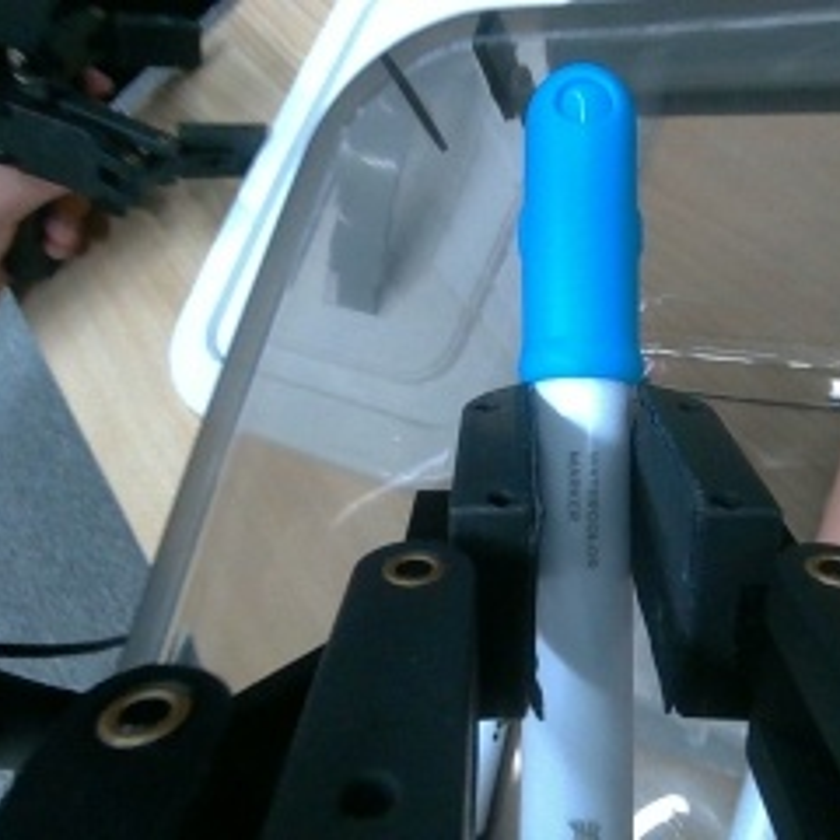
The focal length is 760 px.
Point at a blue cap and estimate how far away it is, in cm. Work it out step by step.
Position in the image: (579, 264)
Edges: (519, 222), (638, 222)
Apparent size = 638 - 519 = 119 px
True size ≈ 1.8 cm
Distance = focal length × true size / apparent size = 760 × 1.8 / 119 = 11.5 cm
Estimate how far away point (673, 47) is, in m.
0.153
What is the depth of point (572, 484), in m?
0.097
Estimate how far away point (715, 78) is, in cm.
15.4
